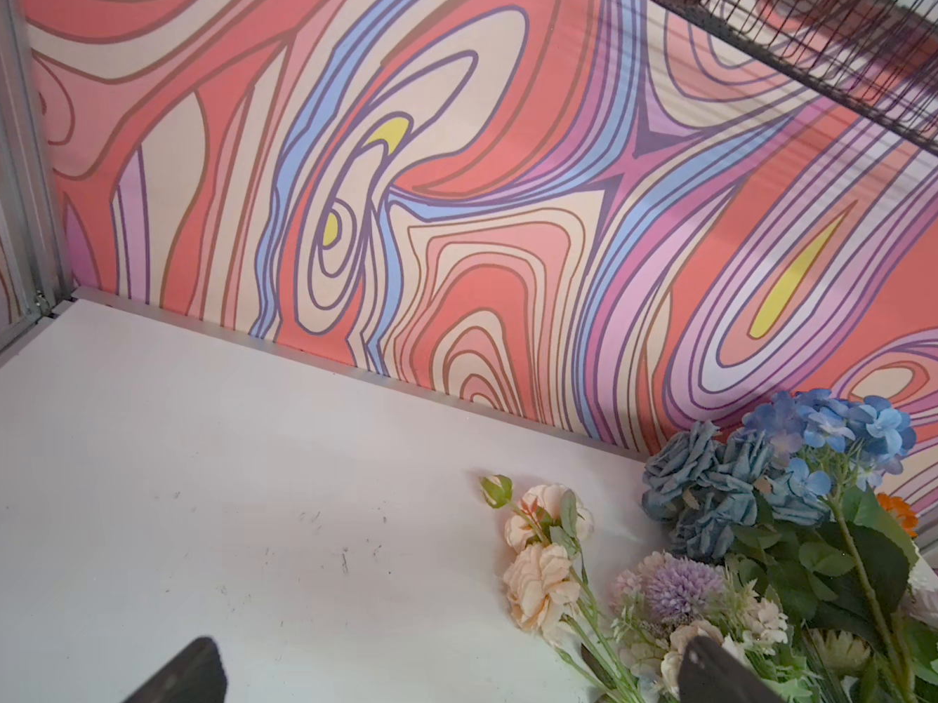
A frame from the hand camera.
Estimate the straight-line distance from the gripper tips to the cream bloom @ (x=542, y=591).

30.3 centimeters

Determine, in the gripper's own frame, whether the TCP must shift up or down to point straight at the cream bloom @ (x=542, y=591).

down

